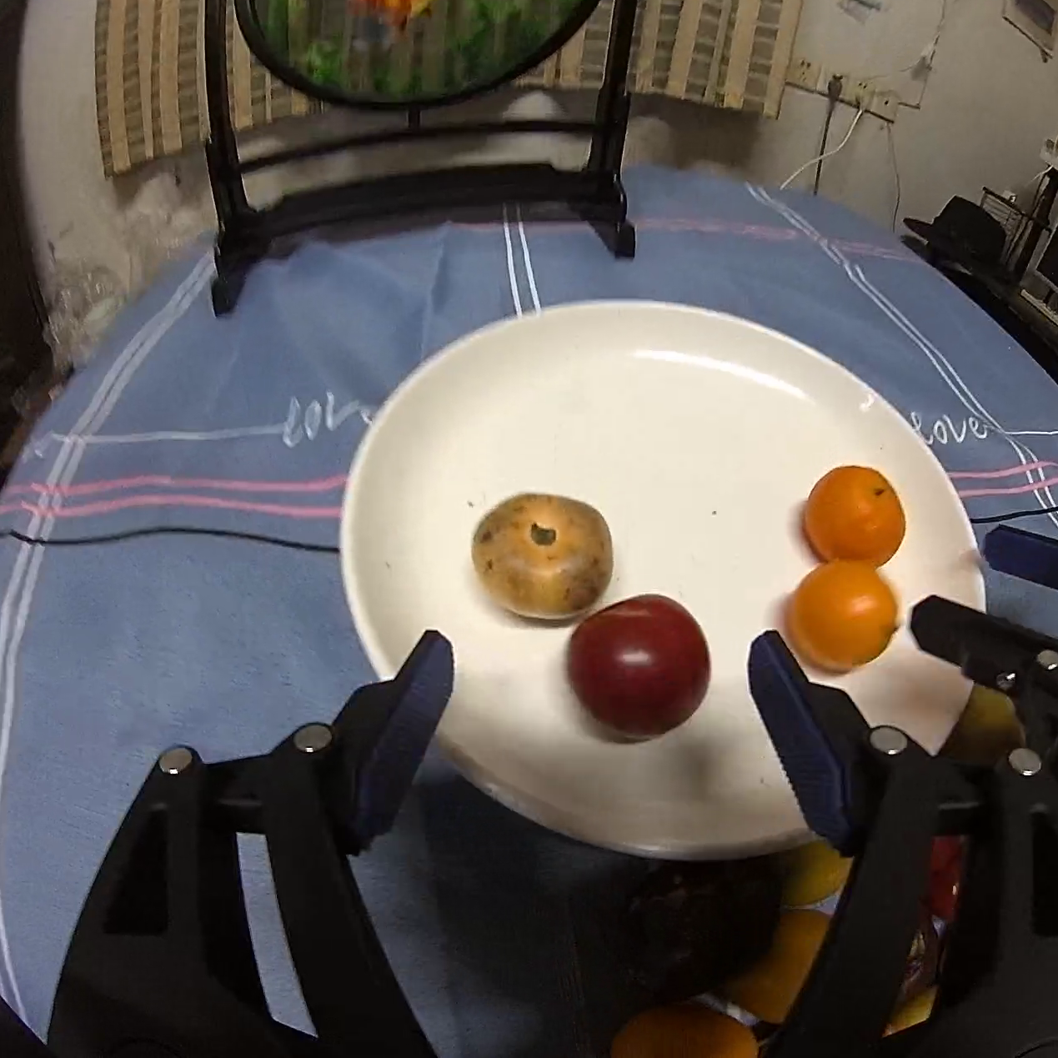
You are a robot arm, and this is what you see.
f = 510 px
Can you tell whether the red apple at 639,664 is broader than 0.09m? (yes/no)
No
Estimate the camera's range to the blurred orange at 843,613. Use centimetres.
14.8cm
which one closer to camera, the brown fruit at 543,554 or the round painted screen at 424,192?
The brown fruit
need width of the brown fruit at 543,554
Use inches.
1.7in
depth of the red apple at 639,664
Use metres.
0.128m
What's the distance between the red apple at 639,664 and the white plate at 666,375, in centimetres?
17.1cm
